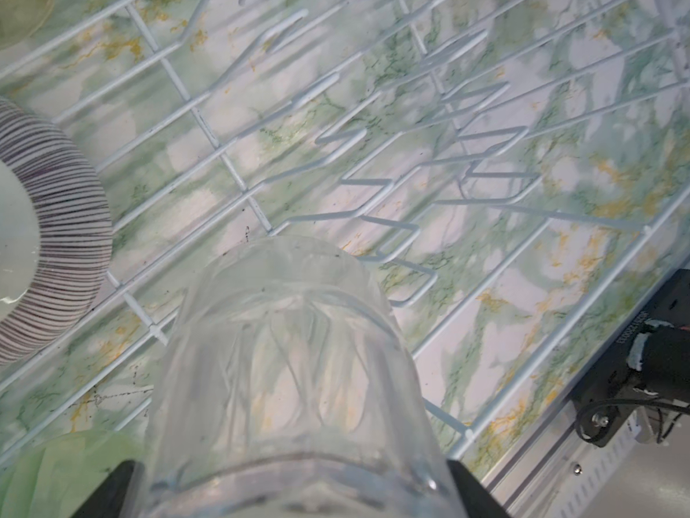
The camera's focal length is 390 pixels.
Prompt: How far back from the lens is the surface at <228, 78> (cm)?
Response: 21.6 centimetres

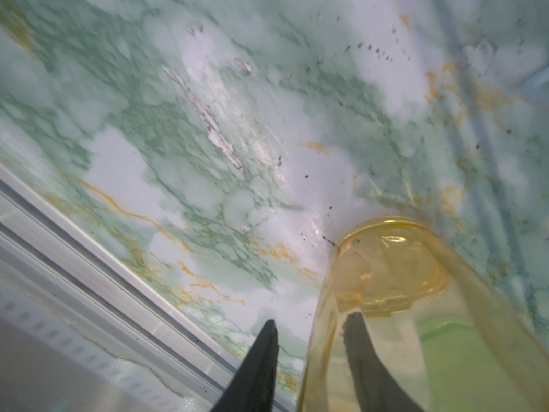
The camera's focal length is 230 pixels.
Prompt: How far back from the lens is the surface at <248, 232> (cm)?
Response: 12.7 centimetres

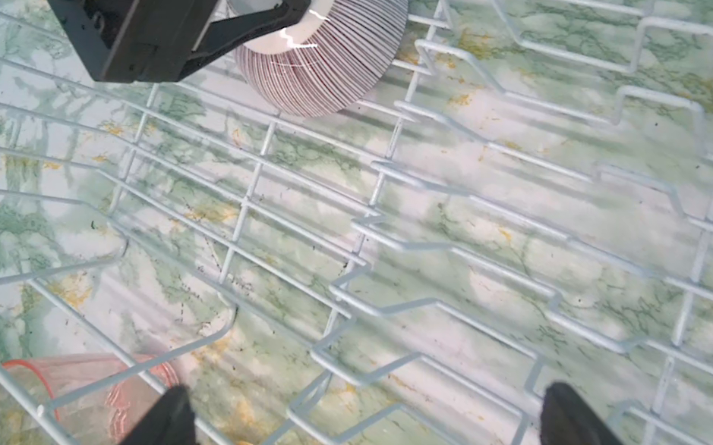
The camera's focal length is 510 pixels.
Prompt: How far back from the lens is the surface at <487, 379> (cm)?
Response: 27.2 centimetres

